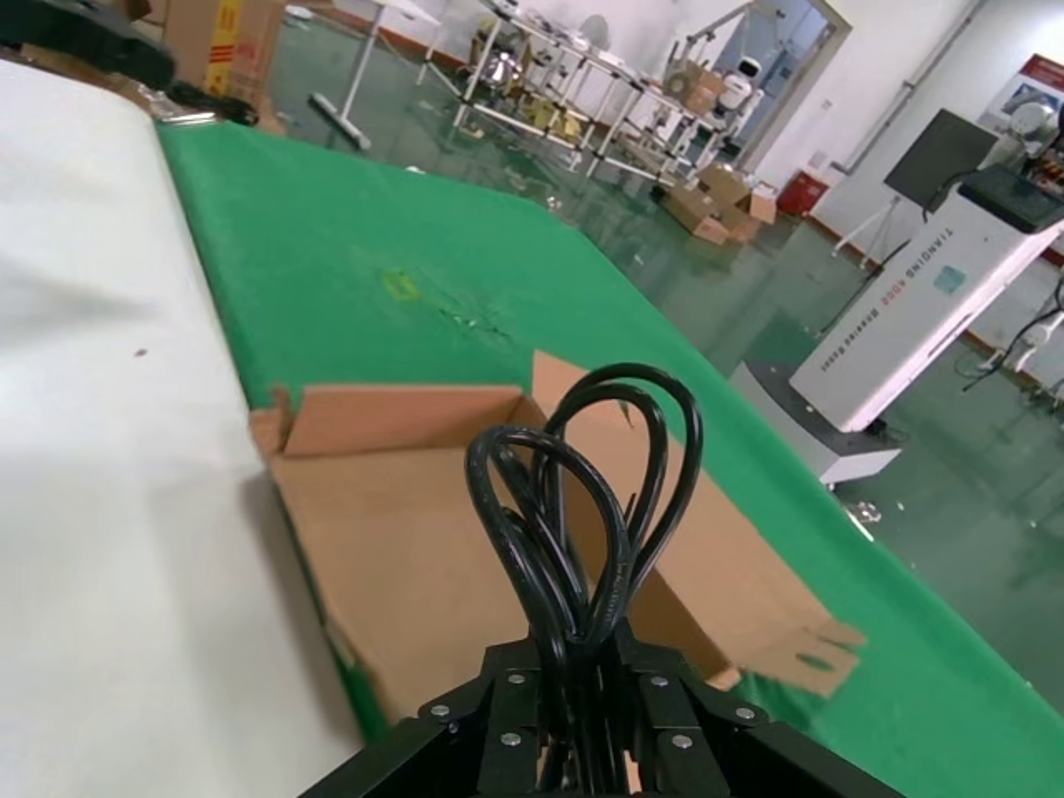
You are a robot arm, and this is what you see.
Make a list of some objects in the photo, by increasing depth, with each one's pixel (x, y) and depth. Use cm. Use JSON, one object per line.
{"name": "open cardboard box", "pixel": [413, 591], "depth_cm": 36.9}
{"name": "white robot base", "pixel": [833, 456], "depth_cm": 219.3}
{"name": "open cardboard box", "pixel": [717, 206], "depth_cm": 493.7}
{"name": "black monitor", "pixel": [951, 145], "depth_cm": 558.9}
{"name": "red box", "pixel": [800, 197], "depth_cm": 635.1}

